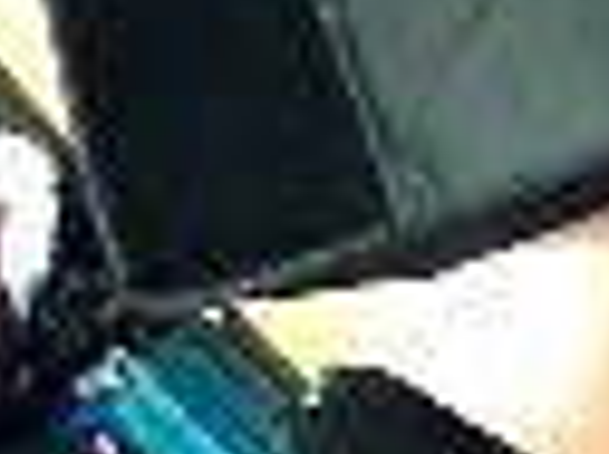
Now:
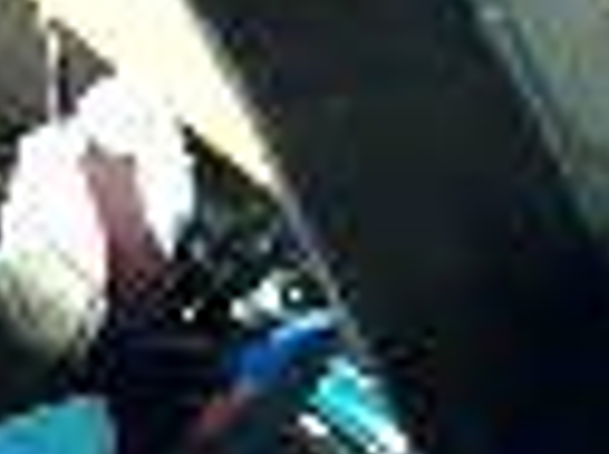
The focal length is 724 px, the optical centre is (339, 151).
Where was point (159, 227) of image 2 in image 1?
[15, 285]
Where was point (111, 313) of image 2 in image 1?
out of view
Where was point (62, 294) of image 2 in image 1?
out of view
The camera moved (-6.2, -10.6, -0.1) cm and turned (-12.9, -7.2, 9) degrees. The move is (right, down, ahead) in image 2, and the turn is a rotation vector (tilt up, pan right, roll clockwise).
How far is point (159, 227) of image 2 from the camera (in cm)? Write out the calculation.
In image 1: (15, 285)
Lens distortion: too large to triangulate
Estimated depth ≈ 119.1 cm
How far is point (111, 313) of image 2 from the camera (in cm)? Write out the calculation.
In image 1: out of view, so can't triangulate
Estimated depth ≈ 117.5 cm
